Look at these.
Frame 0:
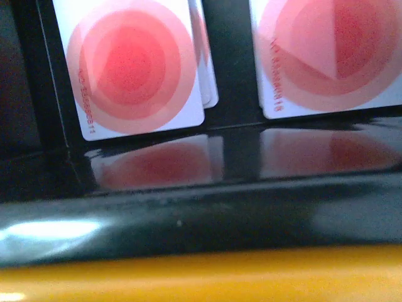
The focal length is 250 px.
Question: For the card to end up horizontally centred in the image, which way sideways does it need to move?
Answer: right

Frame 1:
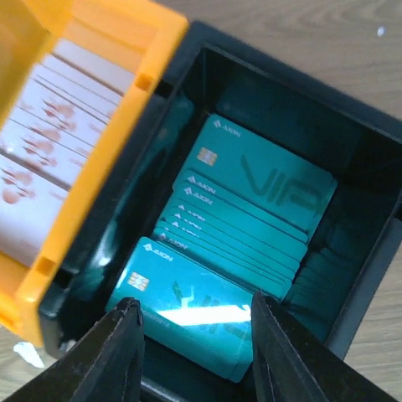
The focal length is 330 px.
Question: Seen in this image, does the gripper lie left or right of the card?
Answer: left

